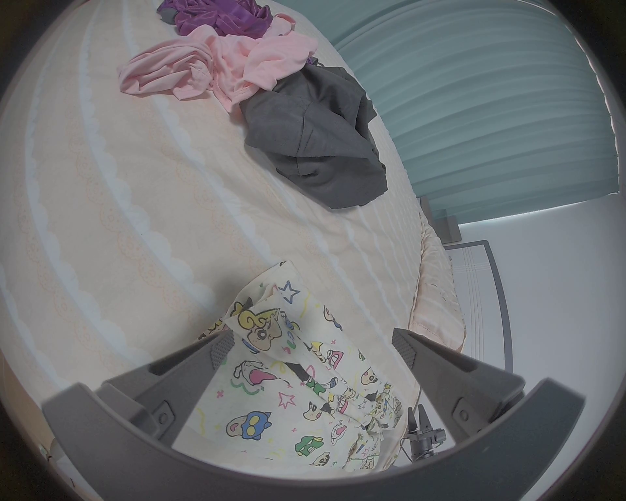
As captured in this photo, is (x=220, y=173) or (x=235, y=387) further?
(x=220, y=173)

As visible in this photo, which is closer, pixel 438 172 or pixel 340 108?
pixel 340 108

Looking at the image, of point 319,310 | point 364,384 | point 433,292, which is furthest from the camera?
point 433,292

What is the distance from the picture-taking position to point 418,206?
992 millimetres

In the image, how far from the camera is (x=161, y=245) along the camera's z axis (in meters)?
0.110

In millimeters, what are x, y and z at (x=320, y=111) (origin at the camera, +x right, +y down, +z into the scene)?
(10, -164, 165)

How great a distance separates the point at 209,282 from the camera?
0.136m

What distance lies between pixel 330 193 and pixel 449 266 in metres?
1.126

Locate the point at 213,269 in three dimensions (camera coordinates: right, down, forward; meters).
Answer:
(-0.089, 0.018, 0.140)

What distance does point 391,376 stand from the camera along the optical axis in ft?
1.256

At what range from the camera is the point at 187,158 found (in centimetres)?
12.8

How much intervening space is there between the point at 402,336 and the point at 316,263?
162 mm

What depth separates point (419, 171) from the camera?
1.165 m

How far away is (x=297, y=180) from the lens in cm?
21.0

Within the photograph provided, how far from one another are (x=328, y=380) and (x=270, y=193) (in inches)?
9.57

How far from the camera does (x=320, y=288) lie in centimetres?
23.2

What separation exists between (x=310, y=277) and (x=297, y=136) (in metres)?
0.167

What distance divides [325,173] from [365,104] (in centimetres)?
19.1

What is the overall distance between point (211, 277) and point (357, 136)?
0.243 meters

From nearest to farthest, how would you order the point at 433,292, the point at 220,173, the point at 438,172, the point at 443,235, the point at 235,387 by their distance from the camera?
the point at 235,387, the point at 220,173, the point at 433,292, the point at 438,172, the point at 443,235

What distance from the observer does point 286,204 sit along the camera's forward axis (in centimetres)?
21.1

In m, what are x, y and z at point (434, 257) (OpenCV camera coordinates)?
(0.609, 0.038, 0.728)

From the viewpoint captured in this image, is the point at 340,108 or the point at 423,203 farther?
the point at 423,203
